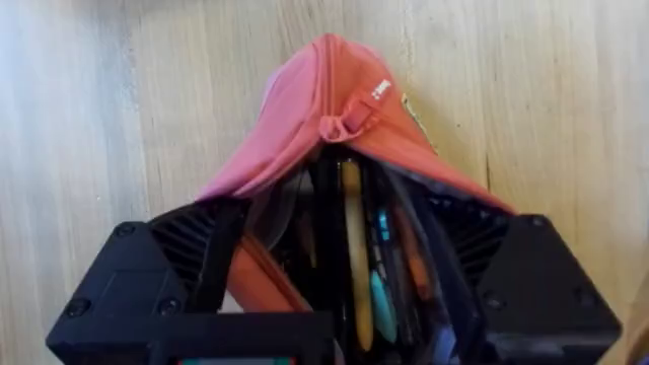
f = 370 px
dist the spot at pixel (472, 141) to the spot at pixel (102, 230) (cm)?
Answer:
~25.2 centimetres
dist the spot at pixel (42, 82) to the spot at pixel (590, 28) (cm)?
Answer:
~37.5 centimetres
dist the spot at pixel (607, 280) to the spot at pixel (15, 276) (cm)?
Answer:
~40.3 centimetres
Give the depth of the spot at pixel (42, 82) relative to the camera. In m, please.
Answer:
Depth: 0.231 metres.
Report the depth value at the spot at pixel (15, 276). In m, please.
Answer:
It's roughly 0.230 metres from the lens.
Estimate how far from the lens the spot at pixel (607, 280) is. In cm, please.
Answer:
27.3 centimetres.
